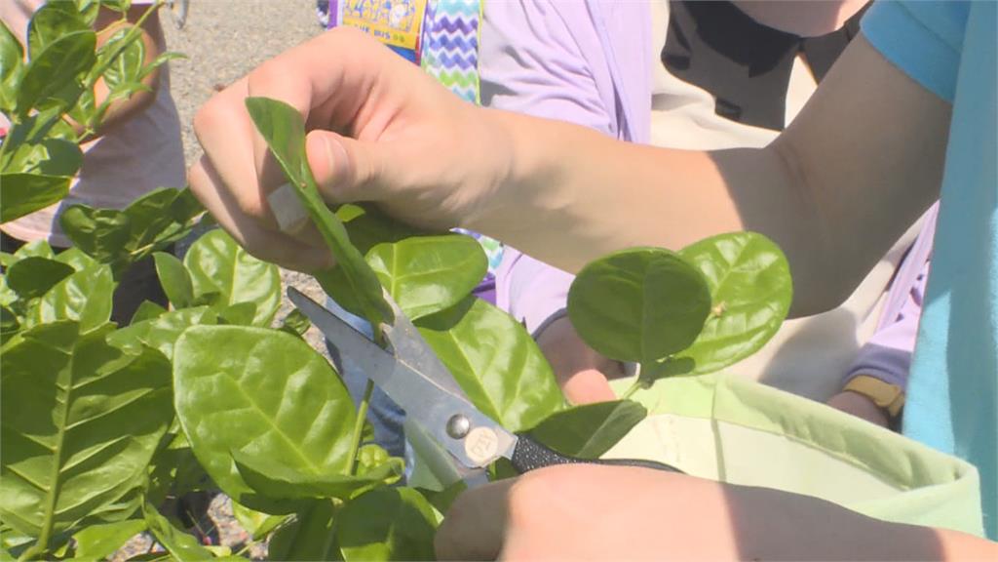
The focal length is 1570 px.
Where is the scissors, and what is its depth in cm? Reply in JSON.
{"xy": [438, 401], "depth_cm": 60.3}
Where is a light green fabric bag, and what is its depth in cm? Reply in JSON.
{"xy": [798, 450], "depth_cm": 68.9}
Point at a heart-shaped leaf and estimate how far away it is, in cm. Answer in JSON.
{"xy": [305, 188], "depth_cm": 52.5}
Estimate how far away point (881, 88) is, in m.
0.893
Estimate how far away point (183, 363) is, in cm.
53.7
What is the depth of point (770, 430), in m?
0.699
